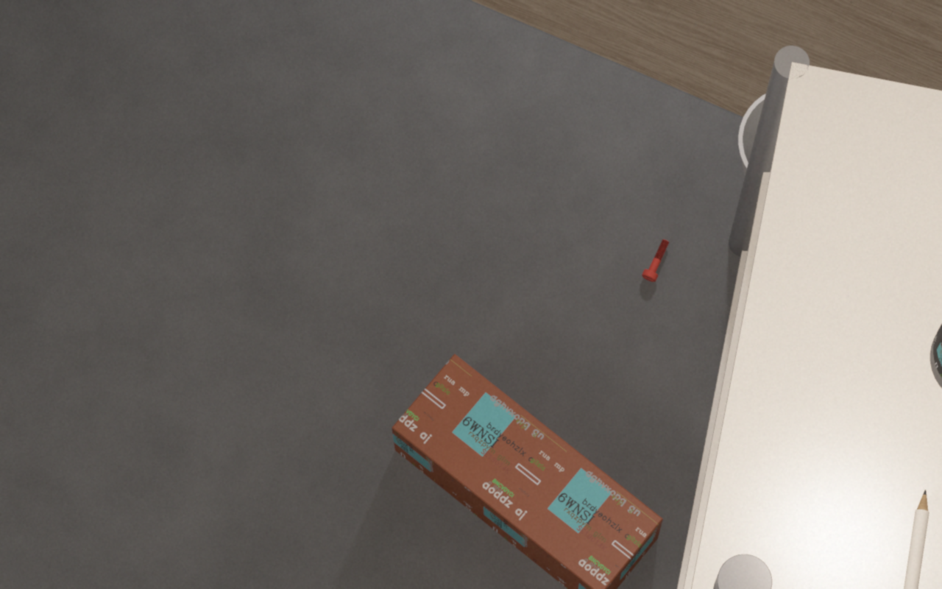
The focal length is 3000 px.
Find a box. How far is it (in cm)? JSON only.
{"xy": [525, 481], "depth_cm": 210.6}
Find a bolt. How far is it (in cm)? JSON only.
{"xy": [655, 263], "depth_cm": 221.5}
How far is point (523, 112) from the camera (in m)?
2.26
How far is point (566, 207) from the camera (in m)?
2.24
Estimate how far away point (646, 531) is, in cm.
209.5
